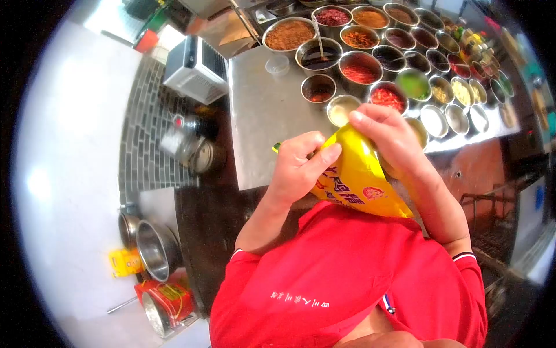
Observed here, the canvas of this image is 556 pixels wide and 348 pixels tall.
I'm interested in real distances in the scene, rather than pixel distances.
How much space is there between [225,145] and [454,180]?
248.9 cm

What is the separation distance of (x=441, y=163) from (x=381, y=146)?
1.777 meters

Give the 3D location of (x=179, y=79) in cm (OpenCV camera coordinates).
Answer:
(-81.8, -72.5, 98.4)

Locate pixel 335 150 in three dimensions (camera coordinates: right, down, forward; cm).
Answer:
(5.9, -3.6, 22.6)

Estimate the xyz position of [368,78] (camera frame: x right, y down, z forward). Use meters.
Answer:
(0.339, -0.433, 0.636)

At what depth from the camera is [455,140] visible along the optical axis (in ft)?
2.037

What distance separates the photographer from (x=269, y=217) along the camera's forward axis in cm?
29.9

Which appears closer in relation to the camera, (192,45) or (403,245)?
(403,245)

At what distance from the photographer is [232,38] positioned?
2160 mm

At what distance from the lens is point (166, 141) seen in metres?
1.343

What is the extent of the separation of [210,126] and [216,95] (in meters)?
0.329

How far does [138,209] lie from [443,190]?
161.9 cm

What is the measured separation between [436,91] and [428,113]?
19.7 cm

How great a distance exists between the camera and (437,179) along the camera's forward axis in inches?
8.01

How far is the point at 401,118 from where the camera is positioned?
19.2cm

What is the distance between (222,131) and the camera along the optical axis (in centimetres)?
178.8

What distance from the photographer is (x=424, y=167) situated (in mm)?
197

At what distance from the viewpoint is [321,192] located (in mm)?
333

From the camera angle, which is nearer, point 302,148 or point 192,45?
point 302,148

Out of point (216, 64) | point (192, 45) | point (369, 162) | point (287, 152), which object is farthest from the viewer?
point (216, 64)

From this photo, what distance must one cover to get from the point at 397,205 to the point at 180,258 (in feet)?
3.085

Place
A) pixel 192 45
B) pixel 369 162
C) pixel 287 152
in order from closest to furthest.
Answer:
pixel 369 162 → pixel 287 152 → pixel 192 45

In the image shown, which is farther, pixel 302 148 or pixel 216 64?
pixel 216 64
